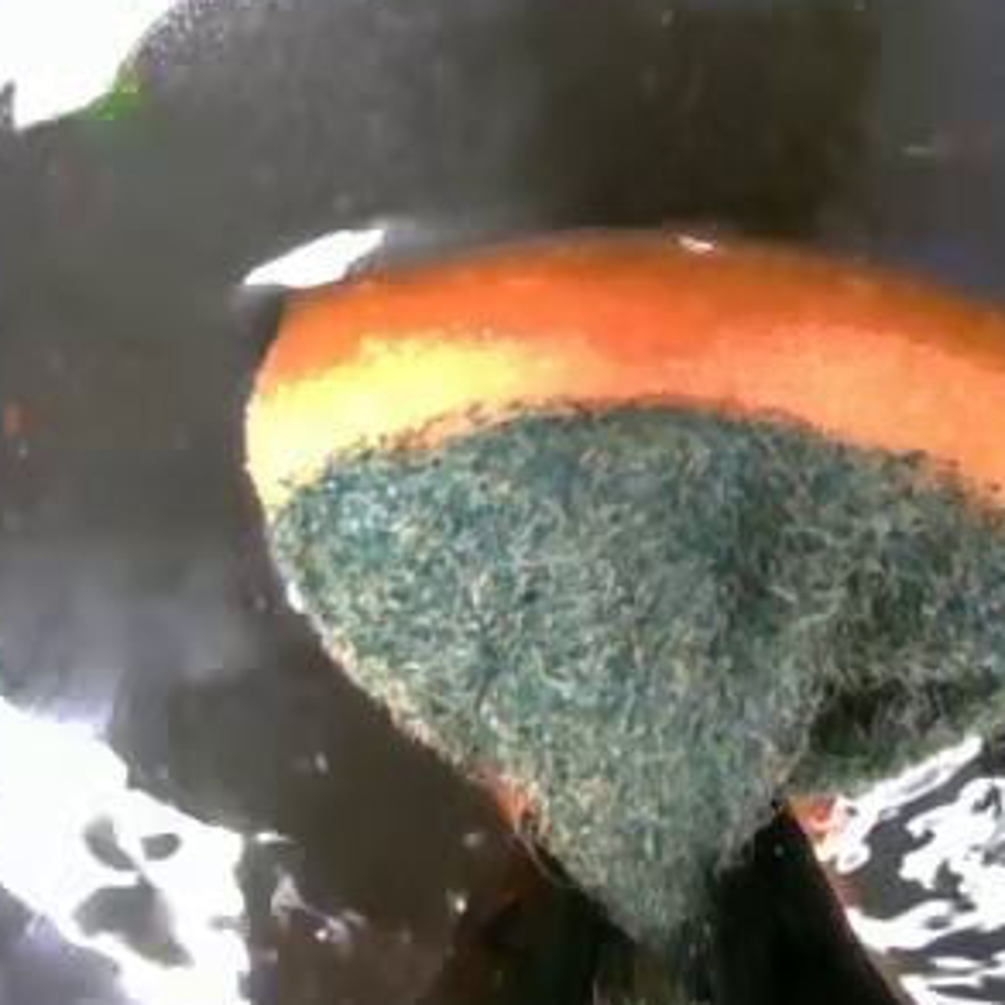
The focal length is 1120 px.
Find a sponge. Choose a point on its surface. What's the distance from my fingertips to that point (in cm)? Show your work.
Where the fingertips would meet: pixel (654, 805), depth ≈ 9.5 cm
Sponge: pixel (698, 529), depth ≈ 7.3 cm
Forward = object depth - fingertip depth = 7.3 - 9.5 = -2.2 cm
Right of the fingertips ≈ 0.3 cm
Down from the fingertips ≈ -2.6 cm
Total distance = √(forward² + right² + down²) = √((-2.2)² + 0.3² + (-2.6)²) = 3.4 cm
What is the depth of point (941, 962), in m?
0.100
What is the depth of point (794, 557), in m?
0.074
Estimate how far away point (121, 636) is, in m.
0.088
